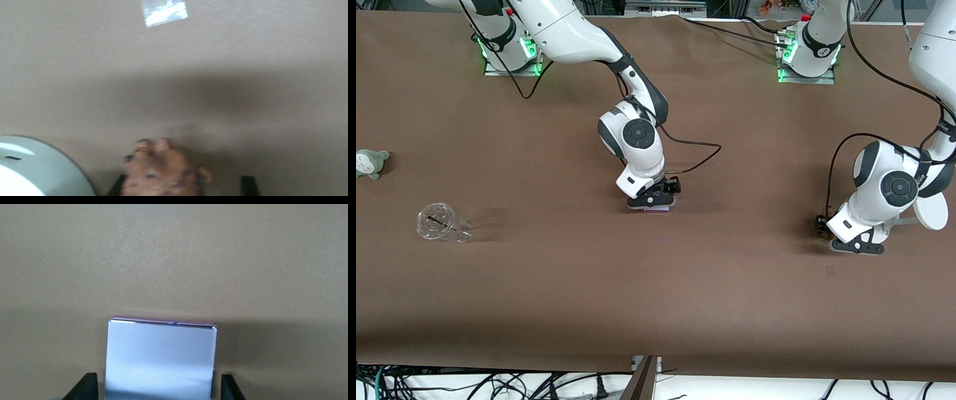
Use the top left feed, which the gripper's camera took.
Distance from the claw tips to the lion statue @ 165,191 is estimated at 4.3cm.
